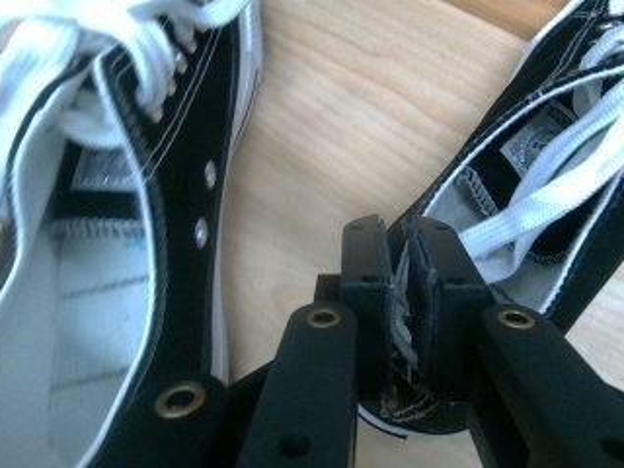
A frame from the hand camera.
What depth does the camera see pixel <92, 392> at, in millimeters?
about 156 mm

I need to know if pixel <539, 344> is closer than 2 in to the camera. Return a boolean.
false

